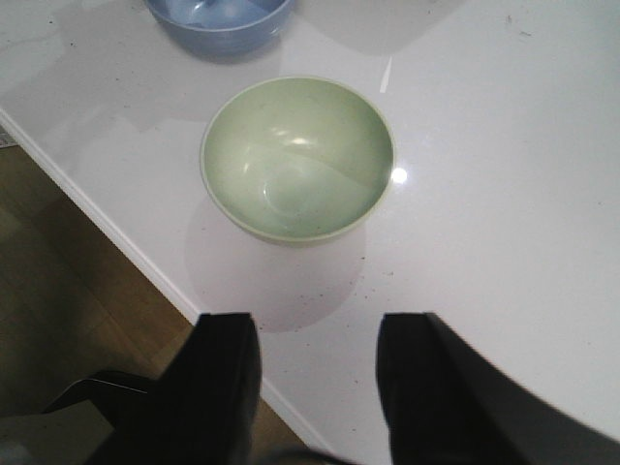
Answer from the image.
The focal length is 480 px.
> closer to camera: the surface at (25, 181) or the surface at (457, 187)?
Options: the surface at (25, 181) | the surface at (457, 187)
the surface at (457, 187)
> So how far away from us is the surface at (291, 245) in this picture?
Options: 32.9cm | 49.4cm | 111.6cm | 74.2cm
32.9cm
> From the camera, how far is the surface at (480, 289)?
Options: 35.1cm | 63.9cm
35.1cm
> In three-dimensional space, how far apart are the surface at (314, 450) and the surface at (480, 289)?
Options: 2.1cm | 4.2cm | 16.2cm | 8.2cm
16.2cm
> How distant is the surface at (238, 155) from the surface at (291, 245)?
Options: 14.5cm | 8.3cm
8.3cm
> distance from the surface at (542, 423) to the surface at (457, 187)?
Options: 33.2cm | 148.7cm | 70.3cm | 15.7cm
33.2cm
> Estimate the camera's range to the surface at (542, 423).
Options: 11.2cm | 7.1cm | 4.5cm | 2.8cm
7.1cm
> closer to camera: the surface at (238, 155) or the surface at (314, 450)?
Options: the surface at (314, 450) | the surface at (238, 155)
the surface at (314, 450)
